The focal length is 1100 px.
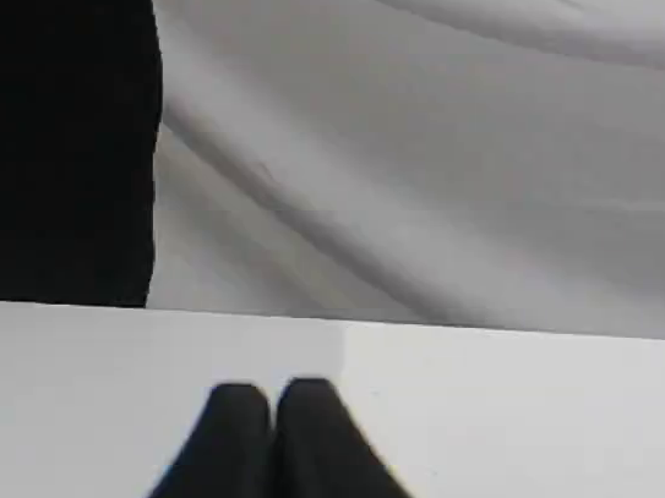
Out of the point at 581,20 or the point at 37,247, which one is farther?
the point at 581,20

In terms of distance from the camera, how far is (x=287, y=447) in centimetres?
10.0

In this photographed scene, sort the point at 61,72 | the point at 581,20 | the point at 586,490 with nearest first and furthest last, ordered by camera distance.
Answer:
the point at 586,490 < the point at 61,72 < the point at 581,20

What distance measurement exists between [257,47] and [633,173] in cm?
45.7

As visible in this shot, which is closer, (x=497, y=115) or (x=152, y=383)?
(x=152, y=383)

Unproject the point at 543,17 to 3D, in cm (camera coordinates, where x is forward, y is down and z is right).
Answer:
(118.6, -24.7, 22.4)

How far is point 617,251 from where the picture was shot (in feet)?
4.42

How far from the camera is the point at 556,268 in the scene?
1356mm

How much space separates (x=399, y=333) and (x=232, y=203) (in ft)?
2.04

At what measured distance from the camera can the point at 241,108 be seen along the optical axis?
125.0 cm

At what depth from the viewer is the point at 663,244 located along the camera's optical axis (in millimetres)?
1347

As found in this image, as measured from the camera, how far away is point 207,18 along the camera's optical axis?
3.925 feet

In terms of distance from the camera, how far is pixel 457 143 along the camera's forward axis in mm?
1271

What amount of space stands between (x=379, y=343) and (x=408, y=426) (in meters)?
0.10

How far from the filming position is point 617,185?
130.4cm

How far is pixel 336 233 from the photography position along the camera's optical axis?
4.320 ft

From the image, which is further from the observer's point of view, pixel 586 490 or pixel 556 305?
pixel 556 305

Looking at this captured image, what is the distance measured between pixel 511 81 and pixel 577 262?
254 millimetres

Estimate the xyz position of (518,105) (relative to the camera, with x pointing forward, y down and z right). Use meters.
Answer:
(1.248, -0.161, 0.208)

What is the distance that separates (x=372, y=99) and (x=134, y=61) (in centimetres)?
53.7

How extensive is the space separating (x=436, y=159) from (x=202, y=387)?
700 mm

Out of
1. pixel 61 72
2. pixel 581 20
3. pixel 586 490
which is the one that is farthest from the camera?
pixel 581 20

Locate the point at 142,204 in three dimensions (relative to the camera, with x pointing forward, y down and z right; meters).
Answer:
(0.802, -0.032, -0.139)
